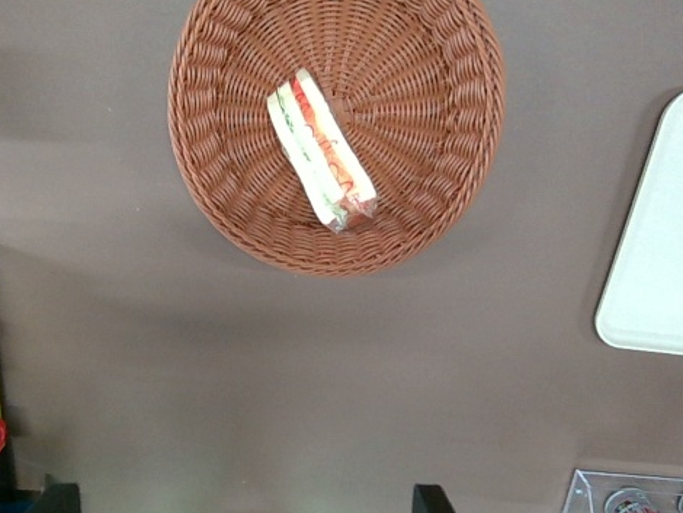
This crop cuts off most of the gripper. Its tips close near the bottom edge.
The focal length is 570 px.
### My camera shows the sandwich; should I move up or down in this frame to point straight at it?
up

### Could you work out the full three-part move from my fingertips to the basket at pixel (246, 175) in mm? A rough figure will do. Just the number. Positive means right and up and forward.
(-32, +121, +423)

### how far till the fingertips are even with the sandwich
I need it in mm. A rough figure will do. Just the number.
335

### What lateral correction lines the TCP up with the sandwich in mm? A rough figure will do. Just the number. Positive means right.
+38

